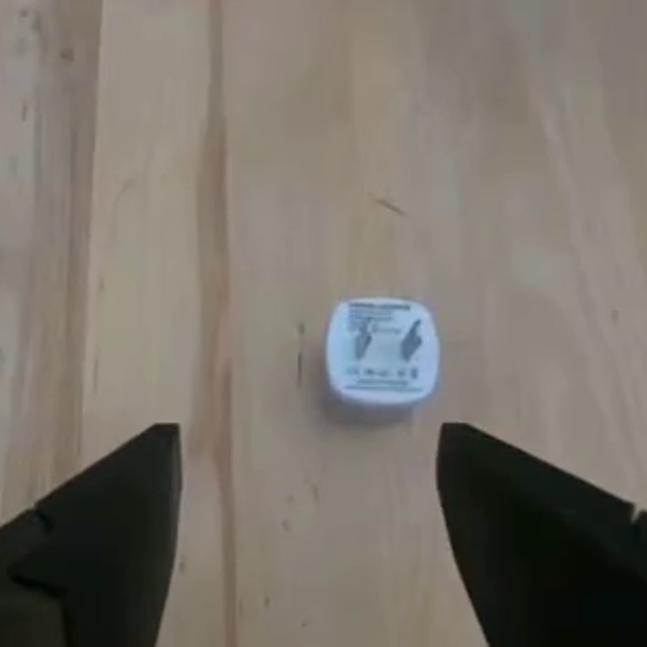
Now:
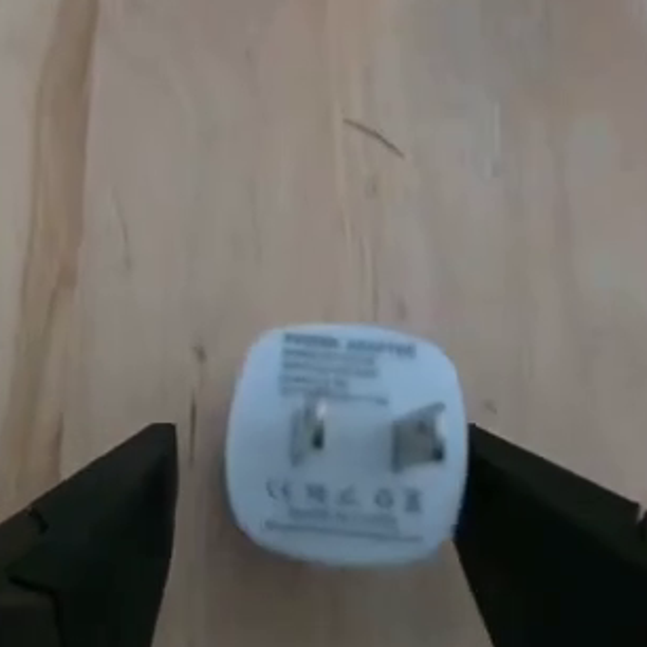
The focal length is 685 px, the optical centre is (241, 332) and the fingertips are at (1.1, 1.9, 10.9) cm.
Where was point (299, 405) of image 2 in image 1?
[357, 333]
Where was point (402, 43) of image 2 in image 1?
[401, 148]
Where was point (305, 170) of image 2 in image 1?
[350, 226]
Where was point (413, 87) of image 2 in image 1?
[408, 174]
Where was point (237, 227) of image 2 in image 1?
[314, 259]
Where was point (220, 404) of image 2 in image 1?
[317, 344]
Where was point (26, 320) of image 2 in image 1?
[205, 317]
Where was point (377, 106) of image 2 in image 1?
[388, 187]
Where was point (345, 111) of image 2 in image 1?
[371, 192]
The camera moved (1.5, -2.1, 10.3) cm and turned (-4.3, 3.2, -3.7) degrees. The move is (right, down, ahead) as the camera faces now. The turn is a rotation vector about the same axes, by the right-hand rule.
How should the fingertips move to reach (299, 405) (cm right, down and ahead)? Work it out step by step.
In image 1: (357, 333)
Lens distortion: small
Corrected for the turn = (357, 333) rotated by (4.3, -3.2, 3.7) degrees = (320, 288)
Parallax in y = 288 - 405 = -117 px
Pixels from centre = 288 - 332 = -44 px
Depth = (focal length * move down - pixels from centre * move ahead) / parallax = (685 * (-2.1) - (-44) * 10.3) / (-117) = (-1438.5 - (-453.2)) / (-117) = -985.3 / (-117) = 8.4 cm
Right of the camera = (x - centre x) * depth / focal length = (299 - 241) * 8.4 / 685 = 0.7 cm
Down from the camera = (y - centre y) * depth / focal length = (405 - 332) * 8.4 / 685 = 0.9 cm
From the fingertips = (right, down, depth) - fingertips = (0.7, 0.9, 8.4) - (1.1, 1.9, 10.9) = (-0.4, -1.0, -2.5) cm
Between the fingers? maybe
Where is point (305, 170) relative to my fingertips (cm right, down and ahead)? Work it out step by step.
In image 1: (350, 226)
Lens distortion: small, but the point shifts too little to triangulate reliably
Depth ≈ 13.1 cm
Right of the camera = (x - centre x) * depth / focal length = (305 - 241) * 13.1 / 685 = 1.2 cm
Down from the camera = (y - centre y) * depth / focal length = (170 - 332) * 13.1 / 685 = -3.1 cm
From the fingertips = (right, down, depth) - fingertips = (1.2, -3.1, 13.1) - (1.1, 1.9, 10.9) = (0.1, -5.0, 2.2) cm
Between the fingers? no
